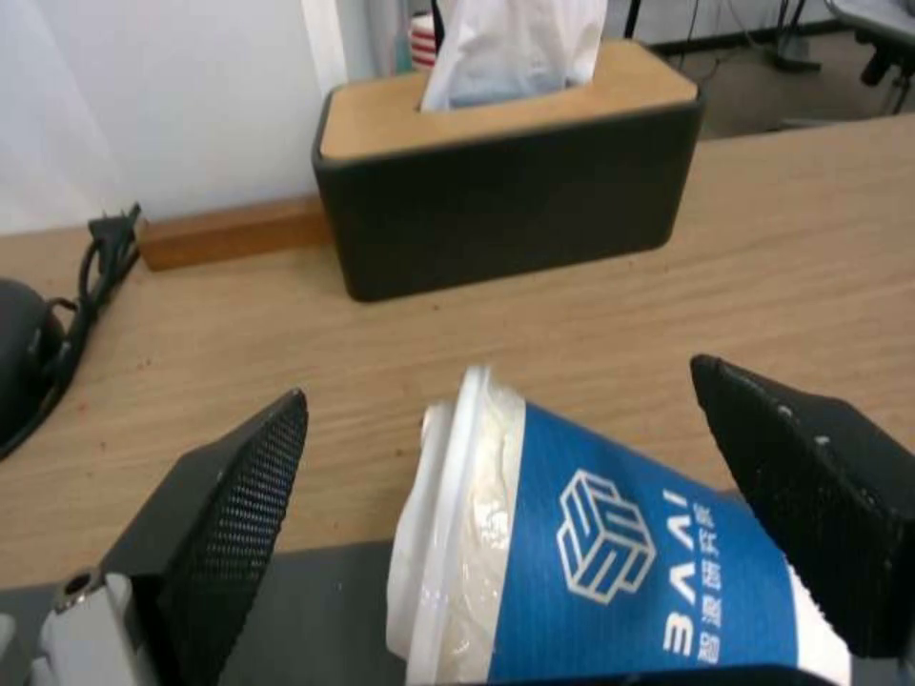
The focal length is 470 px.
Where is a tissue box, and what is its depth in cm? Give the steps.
Location: (506, 180)
Edge pixels: (322, 199), (697, 134)
Span in pixels = sqrt((697 - 322)^2 + (199 - 134)^2) = 381 px
True span ≈ 24.1 cm
Depth = focal length * true span / span in pixels = 470 * 24.1 / 381 = 29.7 cm
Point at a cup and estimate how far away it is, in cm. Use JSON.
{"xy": [610, 553], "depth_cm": 13.7}
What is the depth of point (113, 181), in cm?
36.6
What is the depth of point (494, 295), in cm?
32.8
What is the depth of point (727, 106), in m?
2.002
